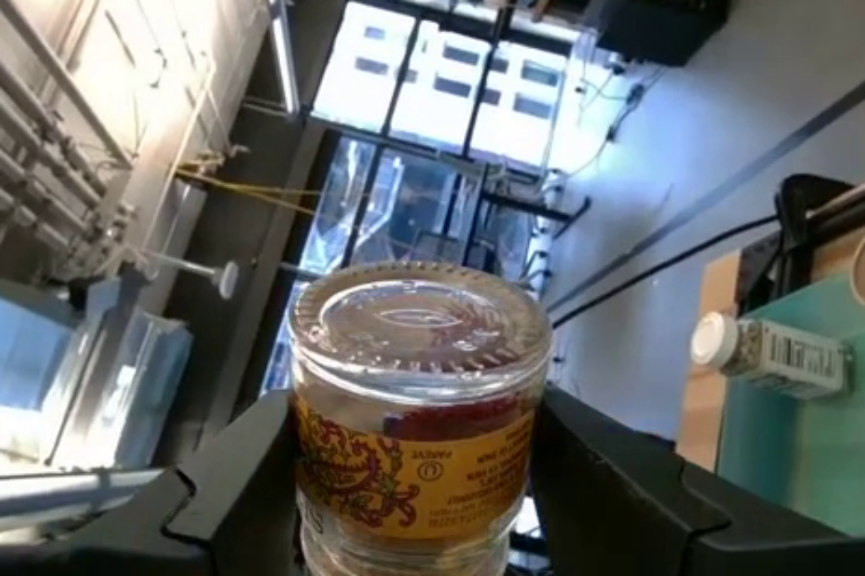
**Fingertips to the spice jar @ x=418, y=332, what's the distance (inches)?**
0.9

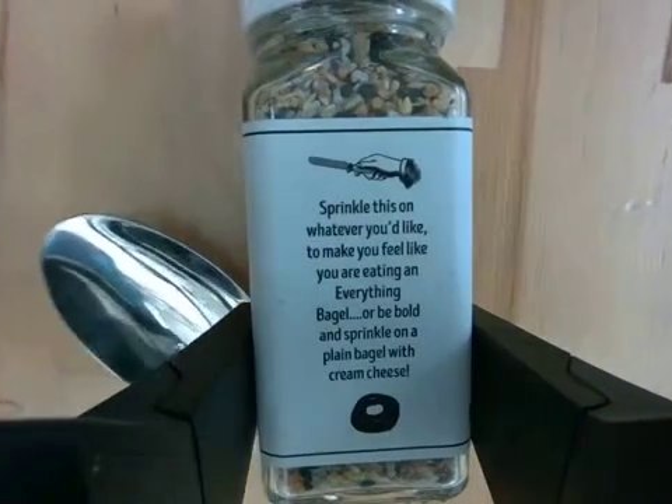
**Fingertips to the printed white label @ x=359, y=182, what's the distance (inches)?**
1.6

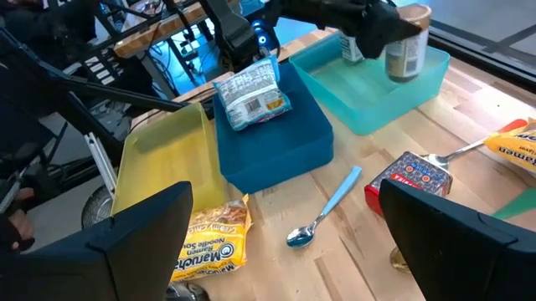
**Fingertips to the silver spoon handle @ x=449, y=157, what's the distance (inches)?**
14.4

